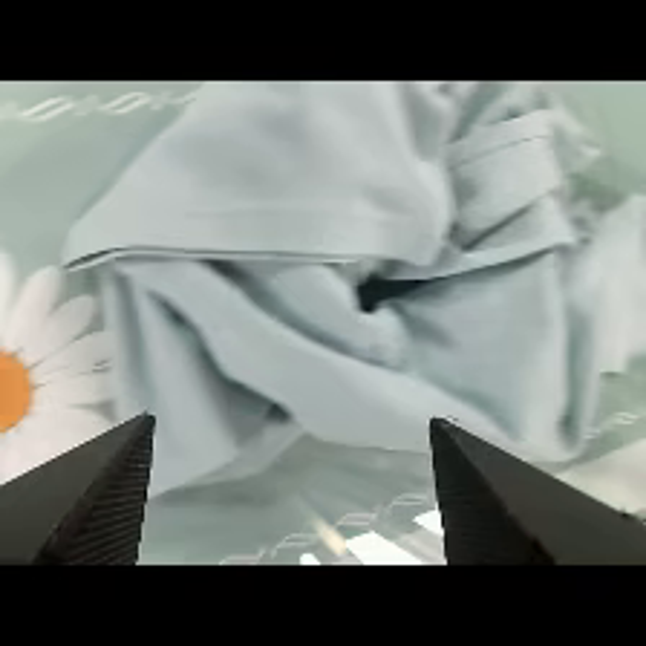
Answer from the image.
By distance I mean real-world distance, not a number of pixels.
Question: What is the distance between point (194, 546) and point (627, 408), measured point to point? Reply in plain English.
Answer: The distance separating point (194, 546) and point (627, 408) is roughly 12.2 inches.

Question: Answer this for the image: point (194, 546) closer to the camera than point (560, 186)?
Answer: yes

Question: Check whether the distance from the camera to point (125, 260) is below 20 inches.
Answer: yes

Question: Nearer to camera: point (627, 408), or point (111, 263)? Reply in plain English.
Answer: Comparing how far point (627, 408) and point (111, 263) are from the camera, the nearer is point (111, 263).

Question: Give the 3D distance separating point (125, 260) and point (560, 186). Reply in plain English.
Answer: Point (125, 260) and point (560, 186) are 10.8 inches apart.

